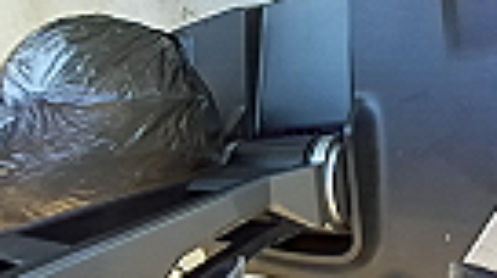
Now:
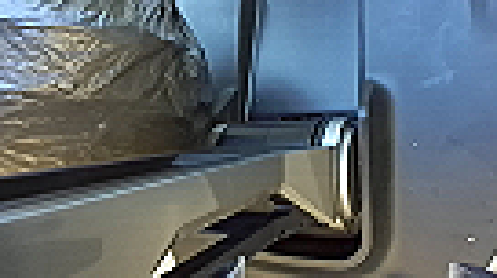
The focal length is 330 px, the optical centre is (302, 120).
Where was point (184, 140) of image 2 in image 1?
[196, 174]
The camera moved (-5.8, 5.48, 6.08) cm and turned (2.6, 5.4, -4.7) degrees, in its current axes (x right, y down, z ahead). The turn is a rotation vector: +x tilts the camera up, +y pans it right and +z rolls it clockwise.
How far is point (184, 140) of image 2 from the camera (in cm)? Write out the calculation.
In image 1: (196, 174)
Lens distortion: small
Without the rotation = (196, 174) rotated by (-2.6, -5.4, 4.7) degrees = (155, 181)
Shift in y = 181 - 140 = 41 px
Pixels from centre = 181 - 120 = 61 px
Depth = (focal length × move down - pixels from centre × move ahead) / shift = (330 × 5.48 - 61 × 6.08) / 41 = (1808.4 - 370.88) / 41 = 1437.52 / 41 = 35.1 cm
